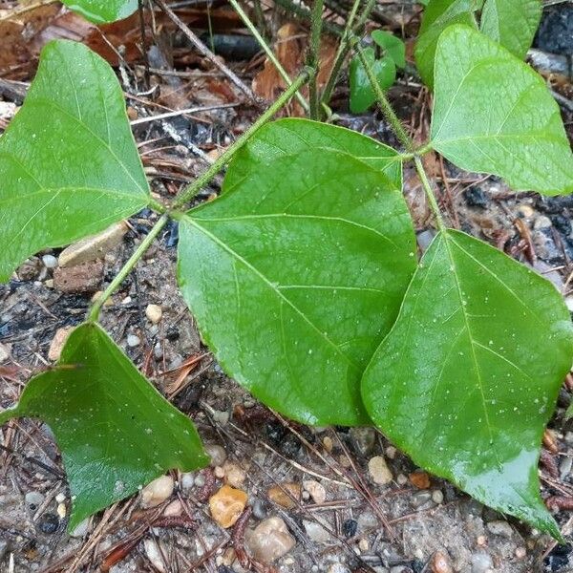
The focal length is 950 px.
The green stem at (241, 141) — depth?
31.0 cm

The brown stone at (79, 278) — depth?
38.0 cm

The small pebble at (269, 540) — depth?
33.4 cm

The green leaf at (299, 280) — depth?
28.9 cm

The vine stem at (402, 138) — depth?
31.8 cm

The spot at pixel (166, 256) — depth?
38.9 cm

